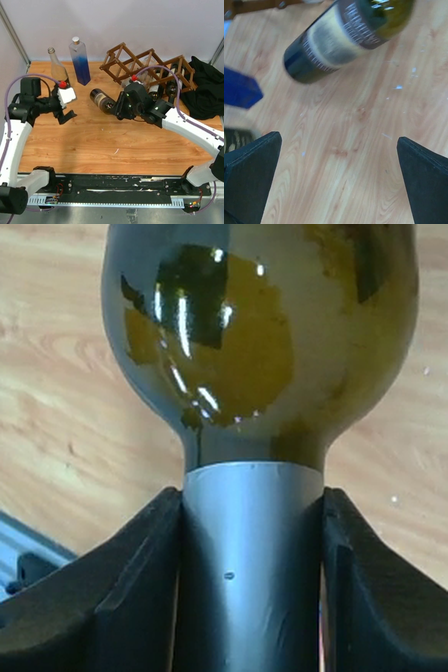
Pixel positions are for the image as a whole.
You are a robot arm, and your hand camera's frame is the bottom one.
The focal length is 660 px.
> Guess how far the point at (16, 312) is from the lens.
Around 0.533 metres
> If I'm looking through this camera, how far away is the point at (179, 390)?
Around 0.128 metres
> Depth to the point at (404, 263), please.
Around 0.131 metres
> Q: distance between the point at (100, 469) and the point at (60, 427)?
Around 0.052 metres
> Compute the depth of the point at (100, 469) in camera coordinates.
Around 0.503 metres
